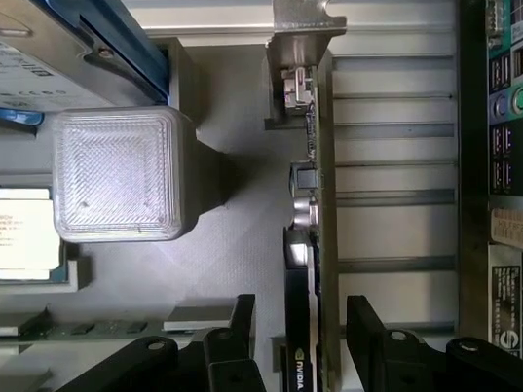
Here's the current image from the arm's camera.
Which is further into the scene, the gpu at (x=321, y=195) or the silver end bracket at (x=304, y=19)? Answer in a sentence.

My answer is the gpu.

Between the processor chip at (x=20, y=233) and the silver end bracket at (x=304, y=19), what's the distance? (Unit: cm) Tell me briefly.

Around 18.8 centimetres.

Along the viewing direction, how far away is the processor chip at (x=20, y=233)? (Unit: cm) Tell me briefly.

Somewhere near 20.7 centimetres.

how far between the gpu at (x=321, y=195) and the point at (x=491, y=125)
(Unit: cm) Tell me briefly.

About 11.7 centimetres apart.

